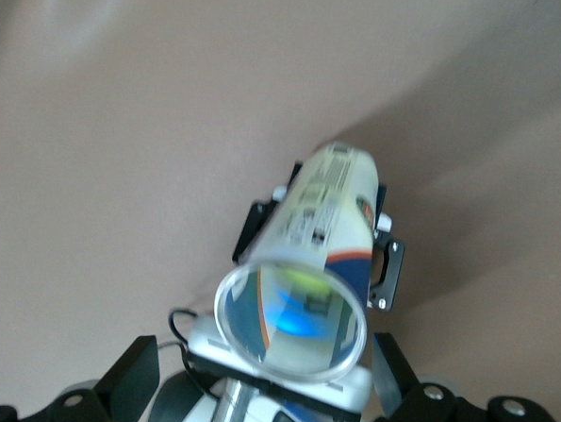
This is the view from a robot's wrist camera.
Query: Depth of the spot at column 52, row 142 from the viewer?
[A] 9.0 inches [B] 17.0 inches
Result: B
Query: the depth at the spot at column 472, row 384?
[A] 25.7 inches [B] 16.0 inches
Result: B
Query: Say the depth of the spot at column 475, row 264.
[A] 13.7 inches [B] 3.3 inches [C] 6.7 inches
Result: A
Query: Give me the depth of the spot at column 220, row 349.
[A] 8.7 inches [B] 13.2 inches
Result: A
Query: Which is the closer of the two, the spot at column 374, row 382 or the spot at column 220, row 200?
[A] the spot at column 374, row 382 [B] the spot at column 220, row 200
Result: A
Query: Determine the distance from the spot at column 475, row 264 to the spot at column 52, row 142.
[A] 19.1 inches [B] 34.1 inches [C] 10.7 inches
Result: A
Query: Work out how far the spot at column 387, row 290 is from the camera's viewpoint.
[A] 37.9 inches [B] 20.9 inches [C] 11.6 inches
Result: C
